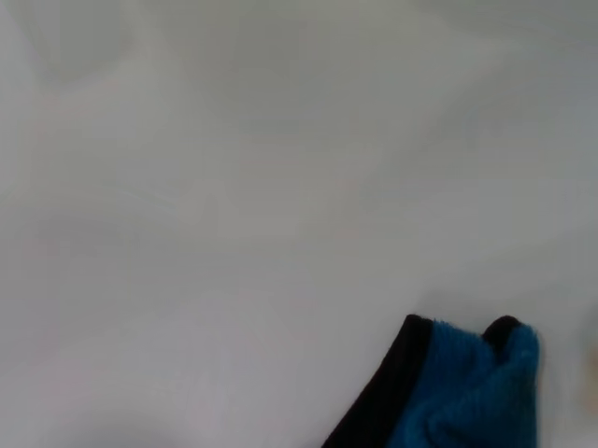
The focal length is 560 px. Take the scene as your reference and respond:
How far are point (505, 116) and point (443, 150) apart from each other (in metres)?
0.031

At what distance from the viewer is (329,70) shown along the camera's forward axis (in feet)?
0.894

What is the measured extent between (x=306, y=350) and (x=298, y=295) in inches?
0.96

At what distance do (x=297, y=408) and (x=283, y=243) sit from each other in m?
0.073

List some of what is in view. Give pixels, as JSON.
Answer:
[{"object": "rag", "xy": [467, 397]}]

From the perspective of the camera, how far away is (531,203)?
0.243 meters

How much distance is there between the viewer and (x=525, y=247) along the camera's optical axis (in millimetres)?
240

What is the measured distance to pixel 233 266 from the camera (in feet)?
0.872

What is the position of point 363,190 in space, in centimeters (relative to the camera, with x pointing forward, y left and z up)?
(25.9, -2.6, 1.6)

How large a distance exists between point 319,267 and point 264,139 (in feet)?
0.226

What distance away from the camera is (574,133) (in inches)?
9.68

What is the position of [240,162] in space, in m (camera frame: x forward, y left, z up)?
(0.276, 0.032, 0.031)

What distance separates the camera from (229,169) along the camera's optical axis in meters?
0.276

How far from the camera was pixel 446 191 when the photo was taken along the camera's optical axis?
0.251 m

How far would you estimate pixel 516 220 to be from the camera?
24.3cm
